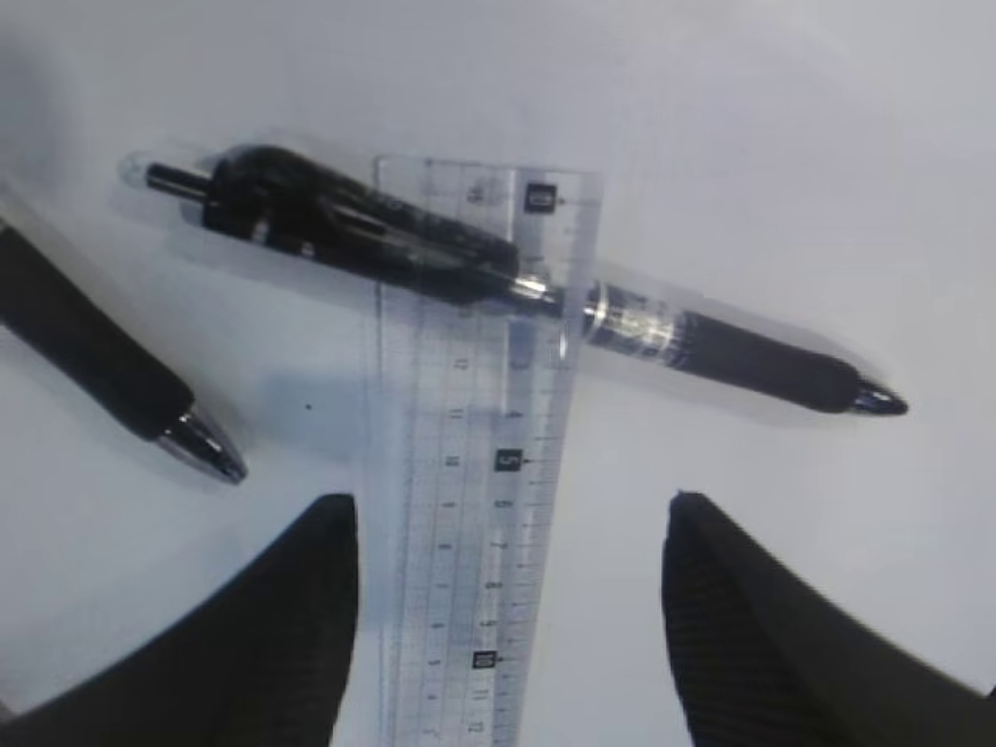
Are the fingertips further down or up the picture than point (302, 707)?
In the picture, the fingertips appear further up.
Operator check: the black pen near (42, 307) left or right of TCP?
The black pen near (42, 307)? left.
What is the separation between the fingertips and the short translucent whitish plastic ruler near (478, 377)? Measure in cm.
The short translucent whitish plastic ruler near (478, 377) is 3.4 centimetres away.
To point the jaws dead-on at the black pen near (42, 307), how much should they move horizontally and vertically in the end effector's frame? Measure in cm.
Aligning the claw with the black pen near (42, 307) in gripper coordinates takes 7.1 centimetres to the left and 3.7 centimetres up.
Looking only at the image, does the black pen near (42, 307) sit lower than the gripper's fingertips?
No.
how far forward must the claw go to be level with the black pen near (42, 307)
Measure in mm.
About 9 millimetres.
